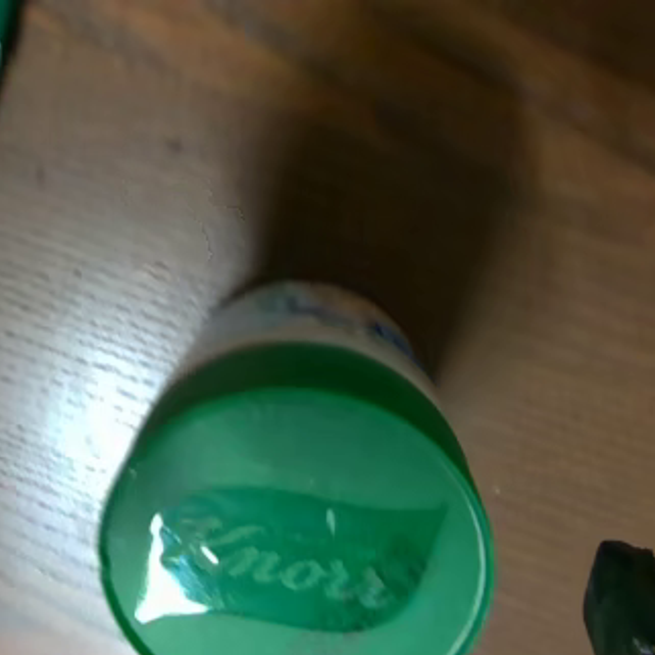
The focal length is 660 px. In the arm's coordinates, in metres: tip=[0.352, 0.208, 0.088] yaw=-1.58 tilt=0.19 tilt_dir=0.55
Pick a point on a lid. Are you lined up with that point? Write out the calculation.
Lid: pixel (296, 558)
Going straight down, the gripper lands at: (247, 553)
Offset right in the picture ≈ 0.008 m
Offset up in the picture ≈ -0.001 m
Picture right, in the arm's axes = (cos(yaw), sin(yaw)) = (cos(-1.58), sin(-1.58)) = (-0.009, -1.000)
Picture up, in the arm's axes = (-sin(yaw), cos(yaw)) = (1.000, -0.009)
Move = offset right × picture right + offset up × picture up = 0.008 × (-0.009, -1.000) + (-0.001) × (1.000, -0.009) = (-0.001, -0.008) m
New position = tip + move = (0.352, 0.208) + (-0.001, -0.008) = (0.351, 0.200) m
Length of the move = √((-0.001)² + (-0.008)²) = 0.008 m
Lined up (within 0.02 m)? 0.008 < 0.02, so yes
